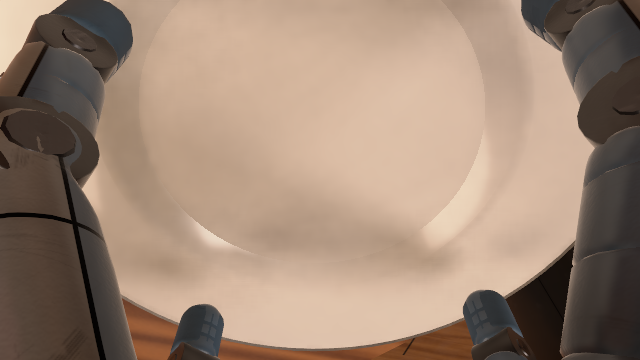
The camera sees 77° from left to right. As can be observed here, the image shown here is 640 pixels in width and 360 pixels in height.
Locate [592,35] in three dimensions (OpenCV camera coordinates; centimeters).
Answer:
(4.9, -2.6, 7.2)

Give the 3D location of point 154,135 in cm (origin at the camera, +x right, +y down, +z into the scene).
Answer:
(-6.8, -1.8, 16.6)

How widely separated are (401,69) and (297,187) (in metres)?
0.067

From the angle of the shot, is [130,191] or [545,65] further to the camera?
[130,191]

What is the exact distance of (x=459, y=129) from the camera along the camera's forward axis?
0.541 feet

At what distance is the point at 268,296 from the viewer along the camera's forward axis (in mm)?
209

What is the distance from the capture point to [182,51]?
14.8cm

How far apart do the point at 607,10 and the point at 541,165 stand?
10.2 cm

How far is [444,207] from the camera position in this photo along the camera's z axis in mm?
186

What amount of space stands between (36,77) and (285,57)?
3.58 inches

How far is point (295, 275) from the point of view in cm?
20.6

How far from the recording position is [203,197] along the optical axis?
0.184 m

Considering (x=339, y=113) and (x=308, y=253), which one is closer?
(x=339, y=113)

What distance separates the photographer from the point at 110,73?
0.089m

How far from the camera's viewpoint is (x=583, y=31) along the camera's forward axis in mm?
75

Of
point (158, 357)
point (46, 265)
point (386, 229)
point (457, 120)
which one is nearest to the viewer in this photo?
point (46, 265)

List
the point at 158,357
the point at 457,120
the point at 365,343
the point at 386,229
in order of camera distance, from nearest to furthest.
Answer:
the point at 457,120, the point at 386,229, the point at 365,343, the point at 158,357

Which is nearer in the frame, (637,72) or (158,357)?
(637,72)

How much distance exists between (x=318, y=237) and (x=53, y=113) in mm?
143

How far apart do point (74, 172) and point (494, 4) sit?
13.2cm

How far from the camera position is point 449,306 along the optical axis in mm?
212

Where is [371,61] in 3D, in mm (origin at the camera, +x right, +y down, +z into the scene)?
(19, -44, 150)
